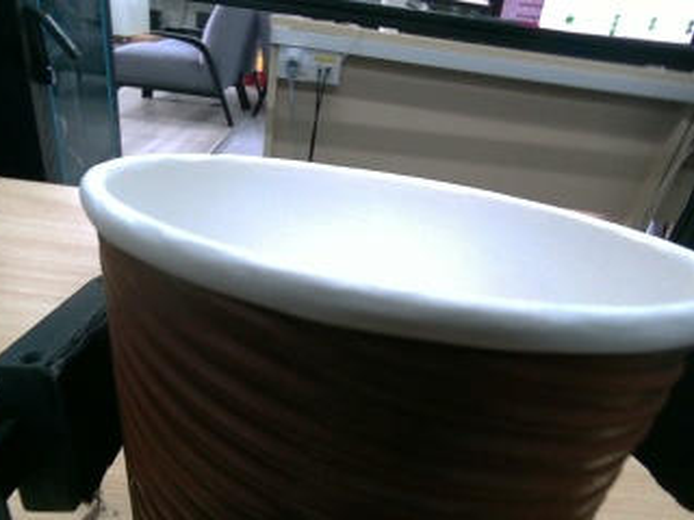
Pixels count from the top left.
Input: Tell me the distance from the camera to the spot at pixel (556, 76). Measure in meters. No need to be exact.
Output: 1.3
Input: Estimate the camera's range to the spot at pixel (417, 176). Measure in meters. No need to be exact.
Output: 1.4
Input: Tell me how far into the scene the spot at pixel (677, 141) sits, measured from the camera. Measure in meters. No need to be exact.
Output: 1.4
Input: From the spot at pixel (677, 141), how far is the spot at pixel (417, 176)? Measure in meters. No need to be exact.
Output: 0.7
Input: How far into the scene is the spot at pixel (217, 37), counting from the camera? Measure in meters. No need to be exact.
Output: 3.0
